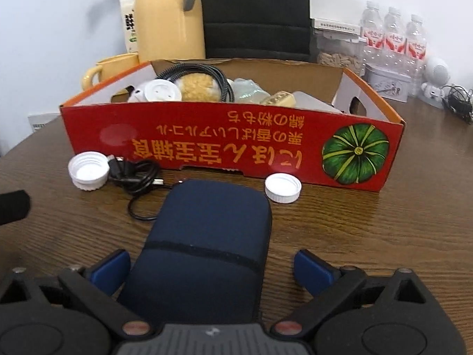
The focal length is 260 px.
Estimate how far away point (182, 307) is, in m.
0.100
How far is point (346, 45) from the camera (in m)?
0.427
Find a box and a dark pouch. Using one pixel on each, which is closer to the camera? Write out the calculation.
Box: at (345, 149), depth ~ 18.7 cm
Dark pouch: at (198, 268), depth ~ 11.9 cm
Compare the depths: 11.9 < 18.7
Closer to the camera: dark pouch
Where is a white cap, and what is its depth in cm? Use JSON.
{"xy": [283, 188], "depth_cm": 20.2}
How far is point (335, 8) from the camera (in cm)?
47.5
